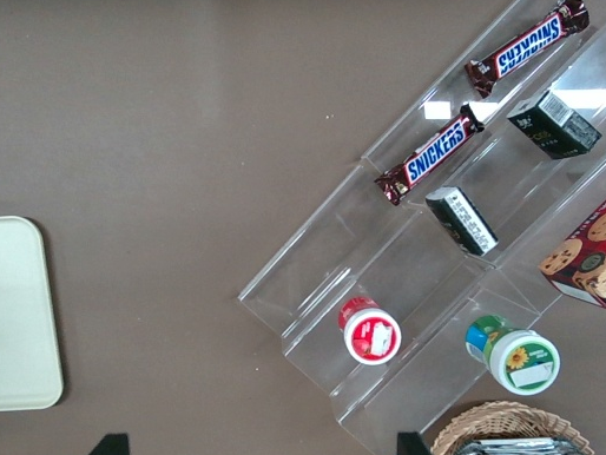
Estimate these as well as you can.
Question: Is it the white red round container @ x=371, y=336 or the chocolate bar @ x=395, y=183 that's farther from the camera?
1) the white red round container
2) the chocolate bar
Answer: 2

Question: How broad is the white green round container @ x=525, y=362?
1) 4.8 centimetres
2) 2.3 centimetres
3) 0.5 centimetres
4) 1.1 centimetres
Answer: 1

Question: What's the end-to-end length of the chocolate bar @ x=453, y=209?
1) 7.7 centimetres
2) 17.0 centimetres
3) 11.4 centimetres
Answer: 1

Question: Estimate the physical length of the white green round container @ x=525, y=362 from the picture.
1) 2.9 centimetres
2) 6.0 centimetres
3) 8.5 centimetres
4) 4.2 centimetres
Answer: 3

